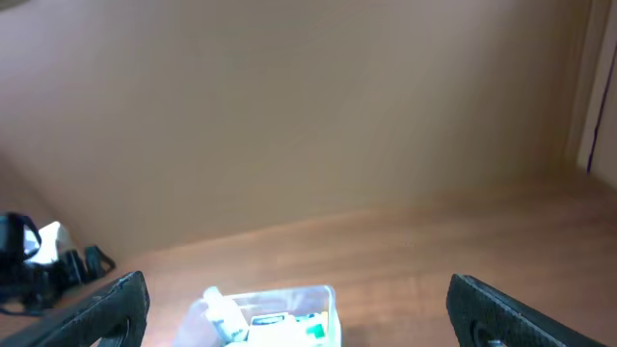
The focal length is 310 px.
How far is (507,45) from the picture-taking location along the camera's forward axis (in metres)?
0.680

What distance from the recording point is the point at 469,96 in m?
0.751

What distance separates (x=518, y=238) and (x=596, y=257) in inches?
4.95

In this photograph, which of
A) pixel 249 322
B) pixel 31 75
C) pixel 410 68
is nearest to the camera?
pixel 249 322

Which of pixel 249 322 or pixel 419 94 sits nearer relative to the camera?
pixel 249 322

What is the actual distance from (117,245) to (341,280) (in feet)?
2.660

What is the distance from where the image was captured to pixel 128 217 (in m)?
1.007

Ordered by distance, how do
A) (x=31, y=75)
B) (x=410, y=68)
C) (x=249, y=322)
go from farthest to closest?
(x=31, y=75) > (x=410, y=68) > (x=249, y=322)

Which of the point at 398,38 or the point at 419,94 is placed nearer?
the point at 398,38

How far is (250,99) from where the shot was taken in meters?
0.778

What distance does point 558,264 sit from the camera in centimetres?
59.7

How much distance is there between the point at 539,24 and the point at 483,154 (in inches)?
12.58

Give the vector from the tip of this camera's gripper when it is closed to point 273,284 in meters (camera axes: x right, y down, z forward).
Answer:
(-0.080, 0.245, 0.682)

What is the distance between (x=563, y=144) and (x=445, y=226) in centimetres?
38.2

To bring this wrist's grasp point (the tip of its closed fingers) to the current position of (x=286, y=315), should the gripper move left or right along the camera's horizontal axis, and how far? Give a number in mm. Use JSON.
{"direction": "left", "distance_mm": 38}

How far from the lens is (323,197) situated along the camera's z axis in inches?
36.50

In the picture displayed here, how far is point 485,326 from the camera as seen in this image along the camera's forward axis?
78mm

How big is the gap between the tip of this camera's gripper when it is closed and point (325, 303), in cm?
57.7

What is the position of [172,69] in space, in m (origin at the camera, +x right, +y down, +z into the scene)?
(-0.320, -0.245, 0.746)

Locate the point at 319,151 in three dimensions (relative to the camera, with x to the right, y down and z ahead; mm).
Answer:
(38, -55, 848)

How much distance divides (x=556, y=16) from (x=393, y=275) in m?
0.643

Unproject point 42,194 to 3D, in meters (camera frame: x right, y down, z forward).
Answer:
(-0.829, 0.069, 0.977)

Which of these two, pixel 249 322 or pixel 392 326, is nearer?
pixel 392 326

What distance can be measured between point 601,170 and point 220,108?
94.4cm

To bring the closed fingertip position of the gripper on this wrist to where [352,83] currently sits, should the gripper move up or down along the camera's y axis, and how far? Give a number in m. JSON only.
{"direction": "up", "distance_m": 0.246}

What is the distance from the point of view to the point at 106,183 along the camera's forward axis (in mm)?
941

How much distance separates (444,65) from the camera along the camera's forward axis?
0.710 meters
